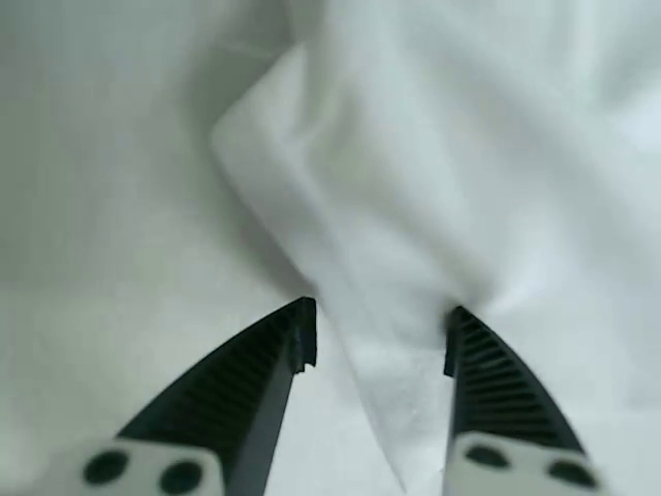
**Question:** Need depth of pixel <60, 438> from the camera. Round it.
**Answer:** That's 6 inches.

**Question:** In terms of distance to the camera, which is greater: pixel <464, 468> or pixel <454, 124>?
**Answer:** The farther one is pixel <454, 124>.

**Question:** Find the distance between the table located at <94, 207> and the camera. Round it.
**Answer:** I'd estimate 4 inches.

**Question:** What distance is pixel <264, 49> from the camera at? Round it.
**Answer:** Somewhere near 4 inches.

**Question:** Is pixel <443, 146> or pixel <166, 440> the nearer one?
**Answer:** Pixel <166, 440> is closest.

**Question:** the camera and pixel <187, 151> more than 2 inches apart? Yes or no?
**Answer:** Yes.

